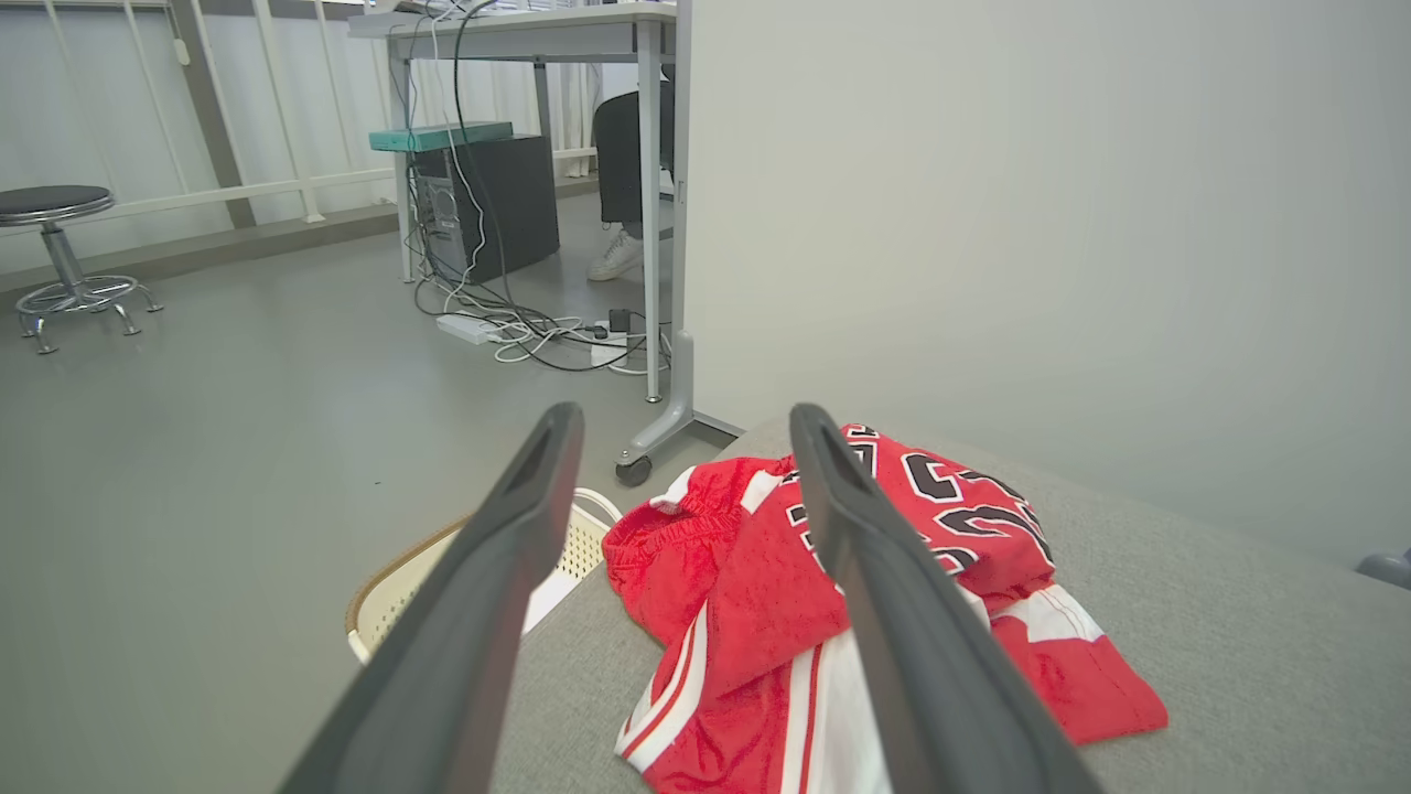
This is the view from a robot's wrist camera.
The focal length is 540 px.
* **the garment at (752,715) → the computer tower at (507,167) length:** 183.2 centimeters
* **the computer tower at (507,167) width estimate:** 46.3 centimeters
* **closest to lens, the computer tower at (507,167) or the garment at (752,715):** the garment
